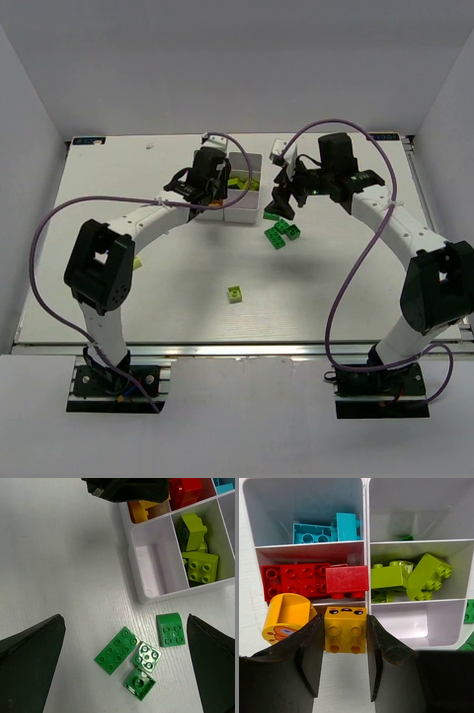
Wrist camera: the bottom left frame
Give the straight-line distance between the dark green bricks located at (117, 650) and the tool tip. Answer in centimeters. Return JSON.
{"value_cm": 17.8}
